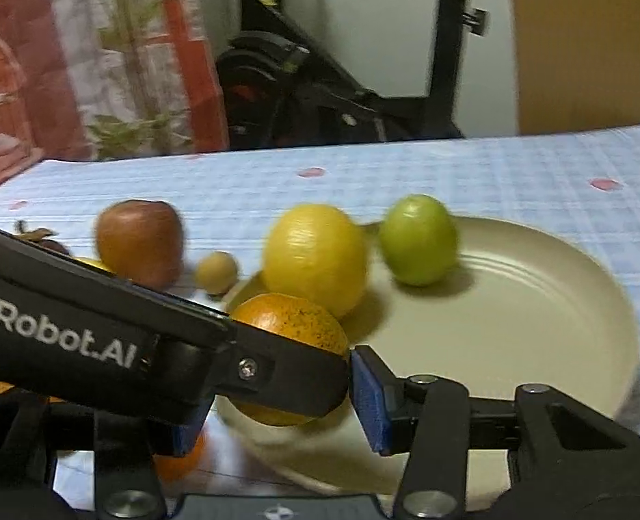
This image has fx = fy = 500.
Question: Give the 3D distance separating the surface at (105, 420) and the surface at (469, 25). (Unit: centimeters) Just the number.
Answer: 103.3

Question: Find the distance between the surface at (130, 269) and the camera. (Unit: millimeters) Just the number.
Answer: 300

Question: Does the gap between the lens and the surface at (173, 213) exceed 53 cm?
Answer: nope

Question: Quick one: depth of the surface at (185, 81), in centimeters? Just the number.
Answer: 120.6

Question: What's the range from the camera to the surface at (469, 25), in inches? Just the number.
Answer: 36.3

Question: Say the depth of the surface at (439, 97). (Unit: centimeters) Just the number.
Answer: 102.9

